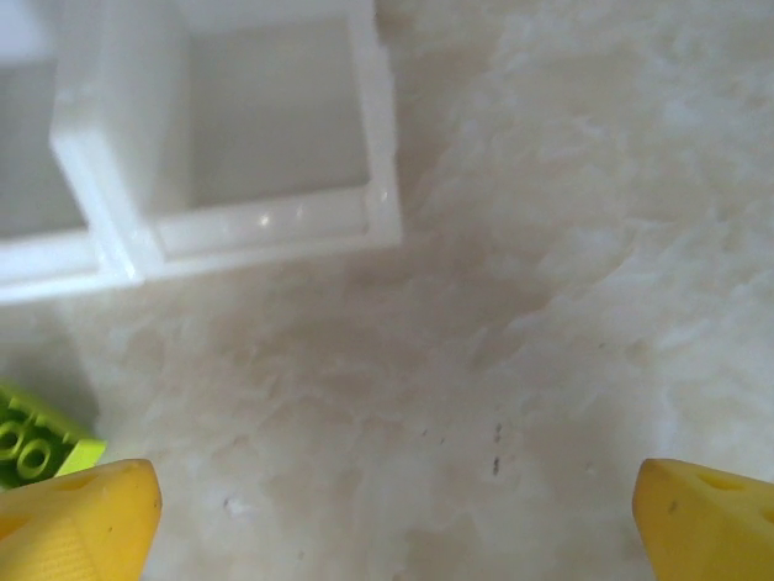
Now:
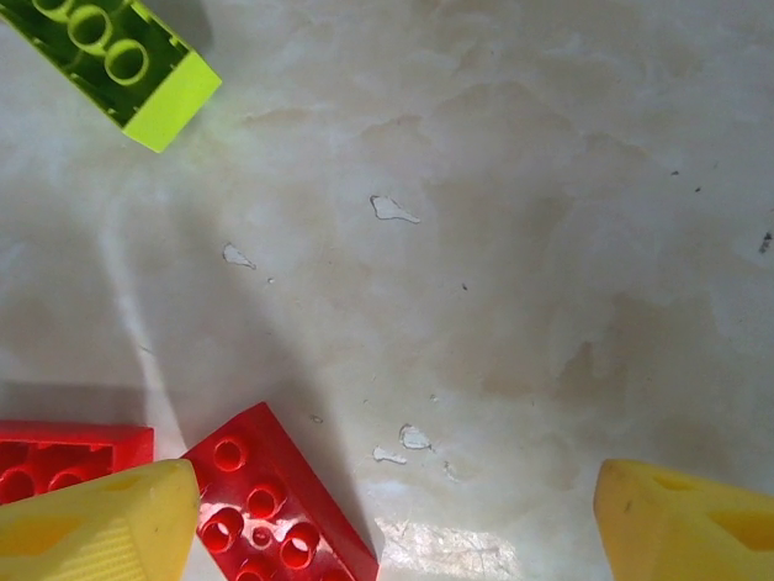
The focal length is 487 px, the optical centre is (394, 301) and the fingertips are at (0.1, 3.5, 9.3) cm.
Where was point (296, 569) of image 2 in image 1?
out of view
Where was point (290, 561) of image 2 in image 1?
out of view
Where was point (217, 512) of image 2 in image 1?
out of view
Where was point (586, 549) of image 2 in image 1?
out of view
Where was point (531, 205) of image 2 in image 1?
[336, 480]
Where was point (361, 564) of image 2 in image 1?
out of view
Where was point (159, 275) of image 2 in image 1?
out of view
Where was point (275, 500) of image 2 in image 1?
out of view
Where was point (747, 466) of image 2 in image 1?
out of view
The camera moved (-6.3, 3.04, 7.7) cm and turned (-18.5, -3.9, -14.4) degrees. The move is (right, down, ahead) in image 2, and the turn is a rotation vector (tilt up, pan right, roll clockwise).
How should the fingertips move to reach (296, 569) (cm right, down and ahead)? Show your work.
Match in image 1: out of view, so can't triangulate
Depth ≈ 12.9 cm
Right of the camera = (x − centre x) × depth ÷ focal length = (296 − 394) × 12.9 ÷ 487 = -2.6 cm
Down from the camera = (y − centre y) × depth ÷ focal length = (569 − 301) × 12.9 ÷ 487 = 7.1 cm
From the fingertips = (right, down, depth) − fingertips = (-2.6, 7.1, 12.9) − (0.1, 3.5, 9.3) = (-2.7, 3.6, 3.6) cm
Is that point where the fingertips would close? no
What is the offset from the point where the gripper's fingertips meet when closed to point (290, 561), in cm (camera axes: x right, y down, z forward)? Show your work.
Match in image 1: out of view, so can't triangulate
Depth ≈ 13.0 cm
Right of the camera = (x − centre x) × depth ÷ focal length = (290 − 394) × 13.0 ÷ 487 = -2.8 cm
Down from the camera = (y − centre y) × depth ÷ focal length = (561 − 301) × 13.0 ÷ 487 = 6.9 cm
From the fingertips = (right, down, depth) − fingertips = (-2.8, 6.9, 13.0) − (0.1, 3.5, 9.3) = (-2.9, 3.4, 3.7) cm
Is that point where the fingertips would close? no
